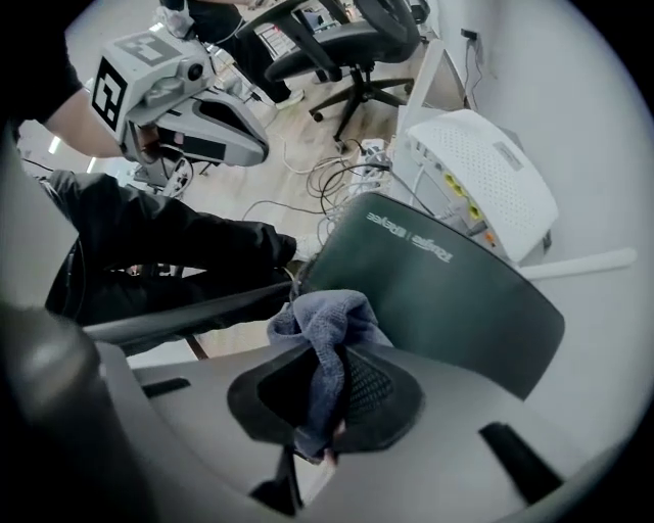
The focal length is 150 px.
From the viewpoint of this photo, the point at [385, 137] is 61.3cm away.
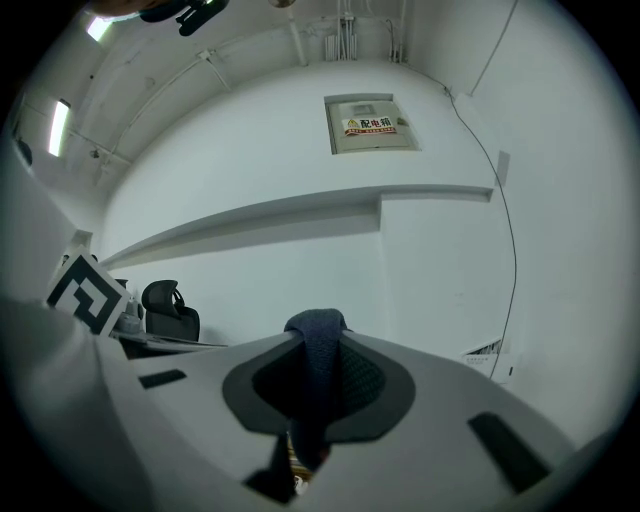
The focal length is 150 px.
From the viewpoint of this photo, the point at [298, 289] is 70.6cm away.
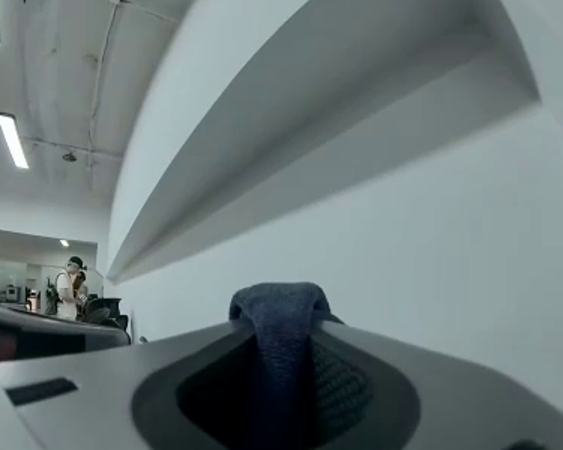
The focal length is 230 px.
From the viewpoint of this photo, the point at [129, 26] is 113.9cm away.
